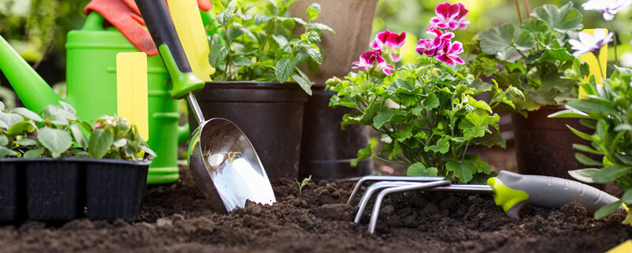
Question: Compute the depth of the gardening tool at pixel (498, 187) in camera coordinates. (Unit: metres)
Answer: 0.775 metres.

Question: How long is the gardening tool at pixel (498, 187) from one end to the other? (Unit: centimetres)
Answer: 27.0 centimetres.

